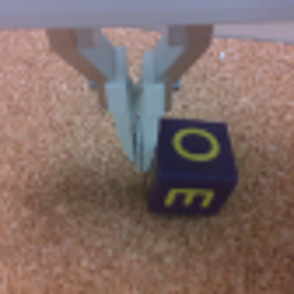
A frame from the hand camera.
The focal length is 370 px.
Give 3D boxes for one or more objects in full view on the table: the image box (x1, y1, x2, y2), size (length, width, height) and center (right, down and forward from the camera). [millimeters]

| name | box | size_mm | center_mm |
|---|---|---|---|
| dark purple cube | [147, 119, 238, 217] | [39, 34, 38] | [21, 12, 180] |

